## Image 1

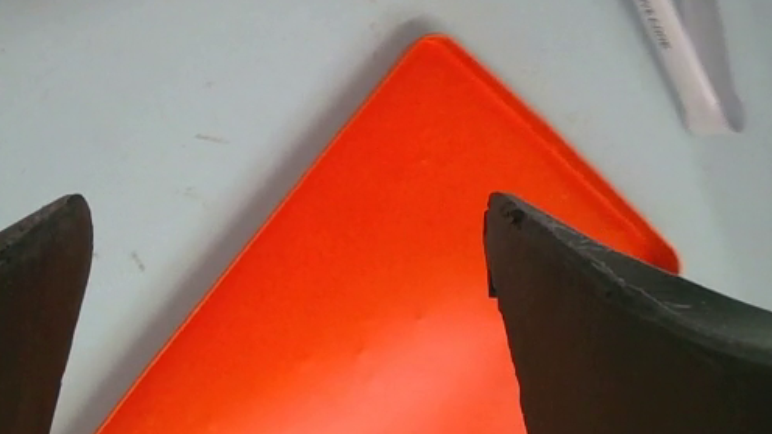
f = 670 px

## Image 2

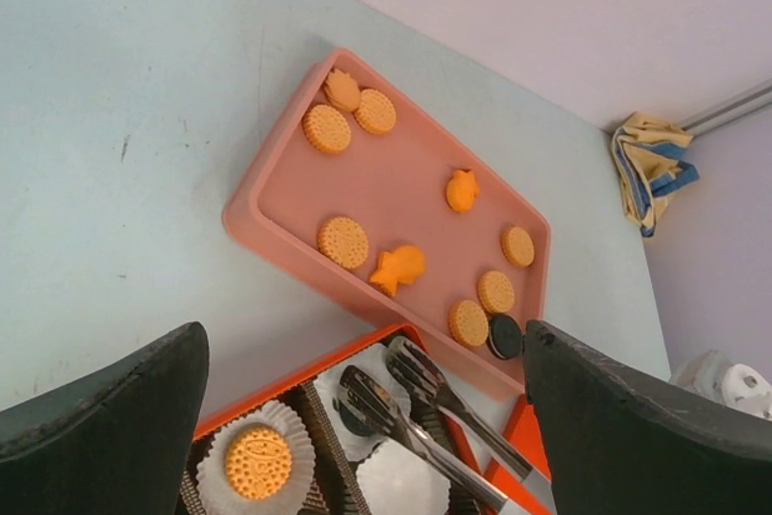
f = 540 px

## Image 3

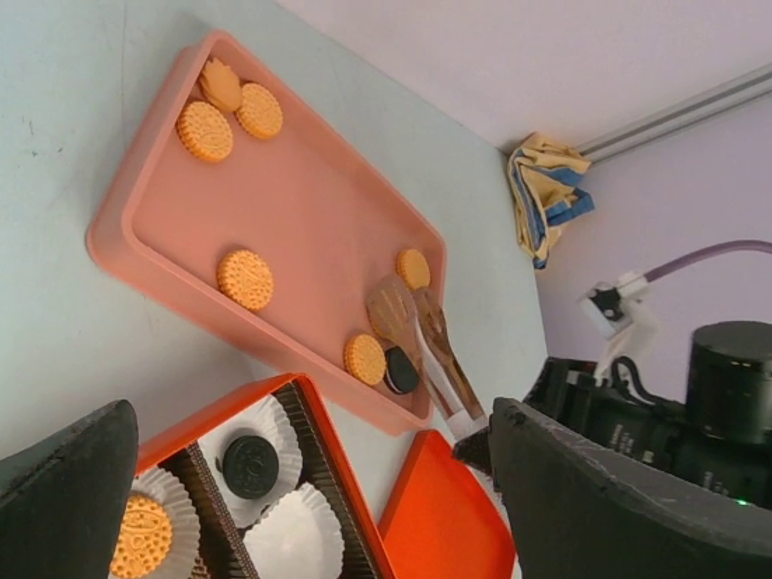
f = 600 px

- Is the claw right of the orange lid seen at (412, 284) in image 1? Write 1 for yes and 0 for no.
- 0
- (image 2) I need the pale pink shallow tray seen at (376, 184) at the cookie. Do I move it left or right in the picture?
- left
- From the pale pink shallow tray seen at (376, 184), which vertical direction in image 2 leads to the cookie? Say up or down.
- down
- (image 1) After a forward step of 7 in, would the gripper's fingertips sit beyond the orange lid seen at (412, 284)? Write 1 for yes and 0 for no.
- 1
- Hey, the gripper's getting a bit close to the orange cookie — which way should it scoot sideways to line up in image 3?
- left
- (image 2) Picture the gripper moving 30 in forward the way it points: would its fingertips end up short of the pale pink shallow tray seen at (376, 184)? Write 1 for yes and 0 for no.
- 0
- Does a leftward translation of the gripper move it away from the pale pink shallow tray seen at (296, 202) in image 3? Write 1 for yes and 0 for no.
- 0
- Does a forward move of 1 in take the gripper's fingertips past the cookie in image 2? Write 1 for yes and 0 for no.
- 0
